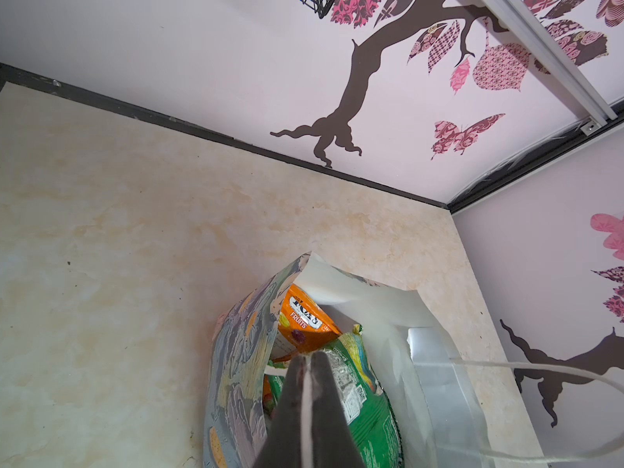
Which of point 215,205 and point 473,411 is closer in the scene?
point 473,411

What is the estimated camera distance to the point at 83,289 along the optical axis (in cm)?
32.3

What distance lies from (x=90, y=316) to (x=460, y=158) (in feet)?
2.969

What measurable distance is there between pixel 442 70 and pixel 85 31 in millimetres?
614

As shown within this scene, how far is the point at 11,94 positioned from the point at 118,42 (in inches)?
6.47

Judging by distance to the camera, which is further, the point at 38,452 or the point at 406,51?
the point at 406,51

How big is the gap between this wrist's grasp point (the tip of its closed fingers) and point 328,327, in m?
0.144

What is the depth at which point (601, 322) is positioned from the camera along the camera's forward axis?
2.165 feet

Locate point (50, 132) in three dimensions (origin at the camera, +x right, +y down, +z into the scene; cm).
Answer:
(-38.4, -14.0, 36.8)

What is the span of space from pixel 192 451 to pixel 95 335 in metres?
0.176

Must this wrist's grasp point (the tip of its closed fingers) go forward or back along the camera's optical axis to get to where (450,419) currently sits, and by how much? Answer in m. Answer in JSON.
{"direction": "forward", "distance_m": 0.128}

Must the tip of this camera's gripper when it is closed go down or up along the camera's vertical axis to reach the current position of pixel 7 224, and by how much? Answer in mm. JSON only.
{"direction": "up", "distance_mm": 58}

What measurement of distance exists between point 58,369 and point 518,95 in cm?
93.1

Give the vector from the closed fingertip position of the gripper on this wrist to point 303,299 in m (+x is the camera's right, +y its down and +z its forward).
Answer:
(-0.004, 0.004, 0.128)

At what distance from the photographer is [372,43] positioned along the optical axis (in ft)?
1.483

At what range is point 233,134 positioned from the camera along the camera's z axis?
1.837 feet

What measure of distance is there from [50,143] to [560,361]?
3.842 ft

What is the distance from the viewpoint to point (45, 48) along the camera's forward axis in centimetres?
37.0

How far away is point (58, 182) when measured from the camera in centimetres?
35.1

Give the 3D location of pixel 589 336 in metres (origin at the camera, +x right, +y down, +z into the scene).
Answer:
(0.687, 0.237, 0.676)

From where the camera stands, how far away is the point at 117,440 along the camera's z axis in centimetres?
29.3

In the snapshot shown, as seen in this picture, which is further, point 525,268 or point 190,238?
point 525,268

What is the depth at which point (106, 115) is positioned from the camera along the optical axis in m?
0.419

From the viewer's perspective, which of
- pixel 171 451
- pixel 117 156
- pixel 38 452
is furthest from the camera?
pixel 117 156

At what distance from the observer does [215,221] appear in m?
0.453

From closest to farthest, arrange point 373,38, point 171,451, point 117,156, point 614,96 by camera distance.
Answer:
point 171,451, point 117,156, point 373,38, point 614,96

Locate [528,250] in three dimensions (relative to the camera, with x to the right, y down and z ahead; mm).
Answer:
(631, 44, 781)
